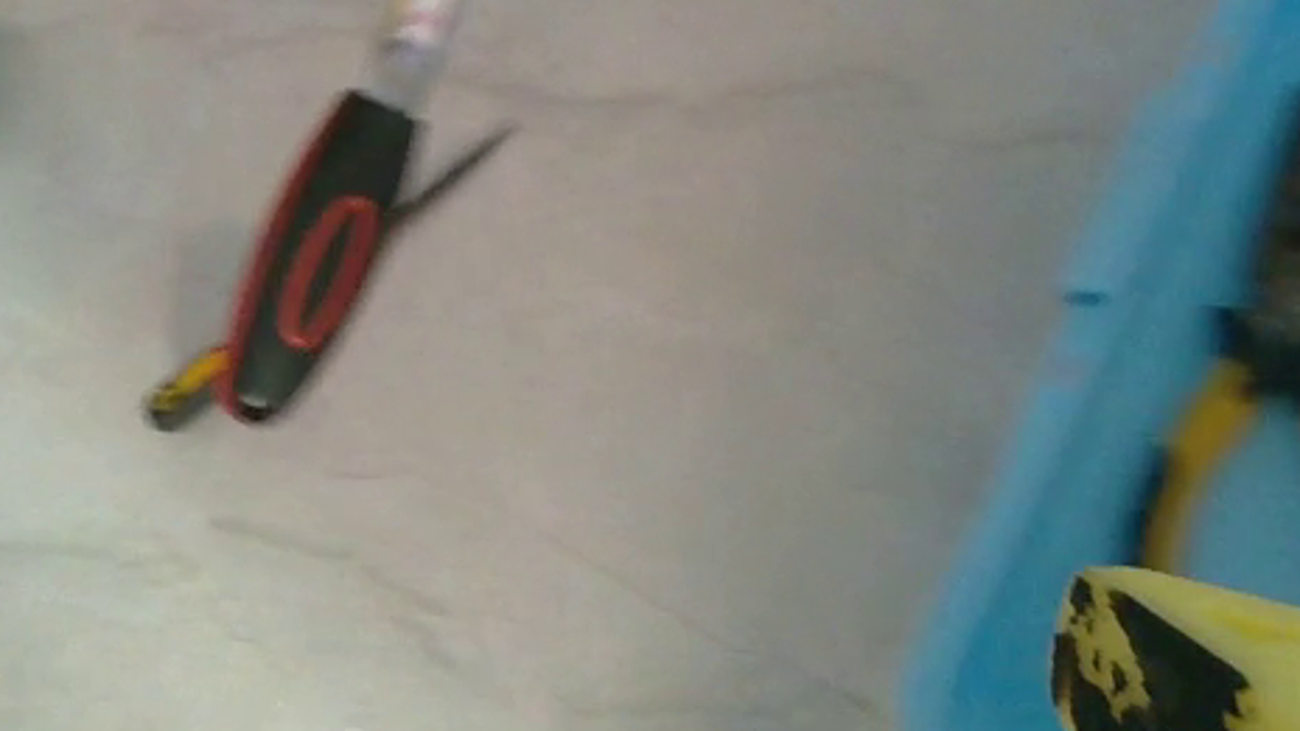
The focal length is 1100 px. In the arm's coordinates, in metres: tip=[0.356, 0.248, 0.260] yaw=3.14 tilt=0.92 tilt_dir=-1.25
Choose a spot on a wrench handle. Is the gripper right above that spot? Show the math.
Wrench handle: at (320, 256)
Where the gripper would land: (846, 660)
Offset right in the image ≈ -0.067 m
Offset up in the image ≈ 0.070 m
Image right, in the arm's axes = (cos(yaw), sin(yaw)) = (cos(3.14), sin(3.14)) = (-1.000, 0.002)
Image up, in the arm's axes = (-sin(yaw), cos(yaw)) = (-0.002, -1.000)
Move = offset right · image right + offset up · image up = -0.067 · (-1.000, 0.002) + 0.070 · (-0.002, -1.000) = (0.067, -0.070) m
Goal = tip + move = (0.356, 0.248) + (0.067, -0.070) = (0.423, 0.178) m
Length of the move = √(0.067² + (-0.070)²) = 0.097 m
Lined up (within 0.02 m)? 0.097 ≥ 0.02, so no
